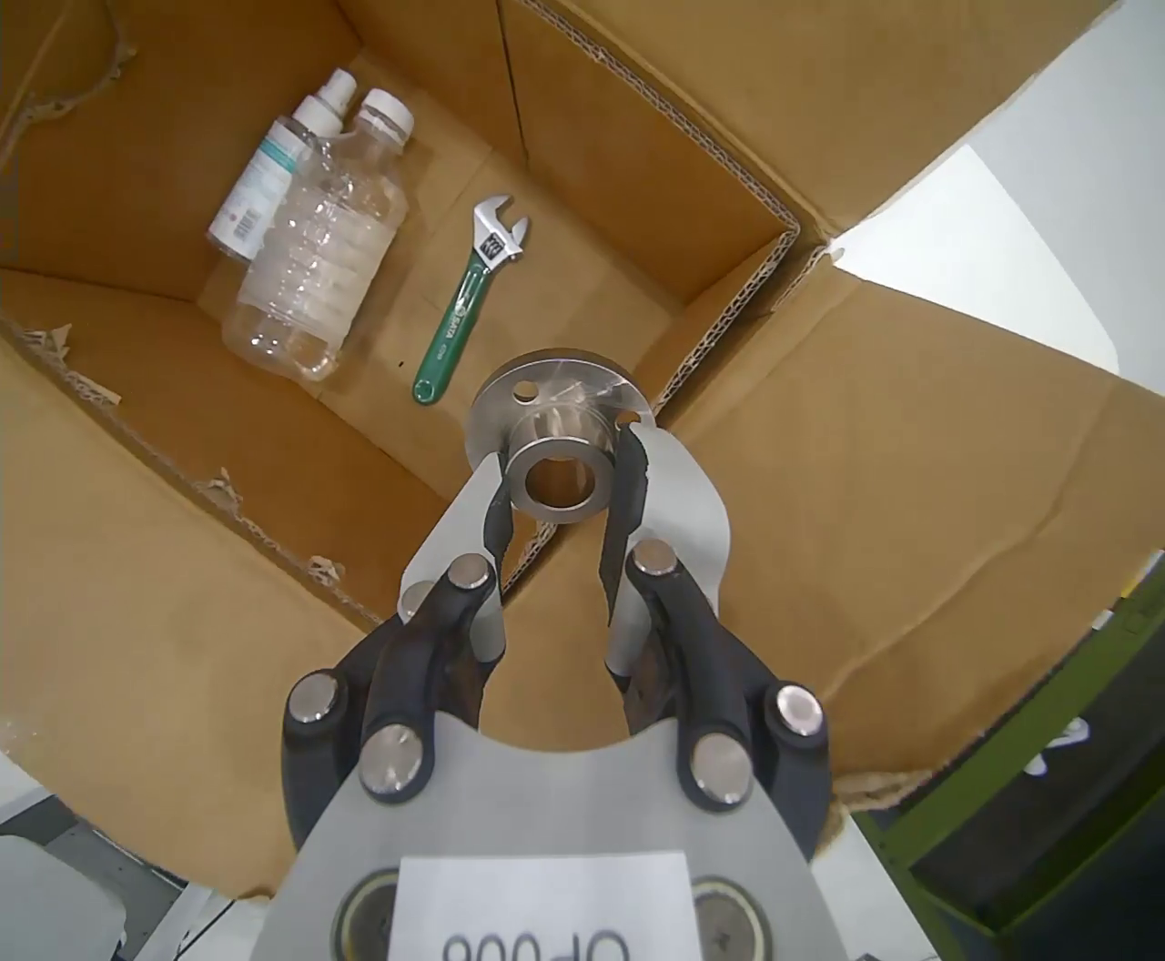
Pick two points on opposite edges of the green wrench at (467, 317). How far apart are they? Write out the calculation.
Real size ≈ 14.9 cm
Endpoints: (438, 401), (510, 195)
Size in pixels = √((510 − 438)² + (401 − 195)²) = 218 px
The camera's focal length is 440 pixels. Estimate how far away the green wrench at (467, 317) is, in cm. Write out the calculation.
Distance from the camera = focal length × real size ÷ size in pixels = 440 × 14.9 ÷ 218 = 30.1 cm
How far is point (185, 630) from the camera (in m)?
0.164
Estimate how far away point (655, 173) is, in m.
0.185
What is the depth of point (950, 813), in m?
0.575
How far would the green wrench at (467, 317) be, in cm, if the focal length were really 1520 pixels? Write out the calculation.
Distance from the camera = focal length × real size ÷ size in pixels = 1520 × 14.9 ÷ 218 = 103.9 cm
